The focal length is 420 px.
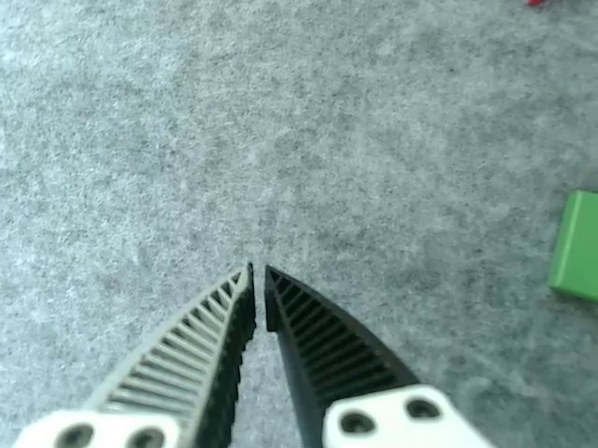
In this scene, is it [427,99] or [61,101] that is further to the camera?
[61,101]

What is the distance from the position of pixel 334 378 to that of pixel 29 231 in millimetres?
147

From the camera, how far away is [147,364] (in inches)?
3.47

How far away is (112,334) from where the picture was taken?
15.9 centimetres

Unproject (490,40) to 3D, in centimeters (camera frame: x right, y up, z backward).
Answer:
(7.0, 6.8, -15.5)

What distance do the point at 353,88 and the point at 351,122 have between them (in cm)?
1.4

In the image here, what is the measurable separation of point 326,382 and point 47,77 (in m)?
0.17

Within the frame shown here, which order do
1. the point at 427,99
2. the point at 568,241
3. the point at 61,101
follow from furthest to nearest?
the point at 61,101
the point at 427,99
the point at 568,241

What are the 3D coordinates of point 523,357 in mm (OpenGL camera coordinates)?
(74, -42, -138)

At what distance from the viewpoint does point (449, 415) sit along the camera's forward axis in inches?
2.78

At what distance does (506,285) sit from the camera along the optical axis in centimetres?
14.2

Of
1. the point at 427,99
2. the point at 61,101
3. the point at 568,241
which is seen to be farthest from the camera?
the point at 61,101

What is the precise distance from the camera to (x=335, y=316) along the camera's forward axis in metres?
0.10

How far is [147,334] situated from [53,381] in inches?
1.61

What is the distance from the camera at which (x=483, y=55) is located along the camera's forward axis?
15.4cm

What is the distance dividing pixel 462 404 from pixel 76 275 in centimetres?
14.8

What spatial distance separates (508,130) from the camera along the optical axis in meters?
0.15

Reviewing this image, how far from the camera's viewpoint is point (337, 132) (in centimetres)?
15.8

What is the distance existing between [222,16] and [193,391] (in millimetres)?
148

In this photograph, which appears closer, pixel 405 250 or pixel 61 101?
pixel 405 250

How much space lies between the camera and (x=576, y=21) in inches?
5.94

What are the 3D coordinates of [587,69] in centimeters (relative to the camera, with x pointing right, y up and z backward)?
(10.2, 5.5, -14.8)

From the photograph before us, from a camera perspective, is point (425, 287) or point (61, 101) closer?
point (425, 287)
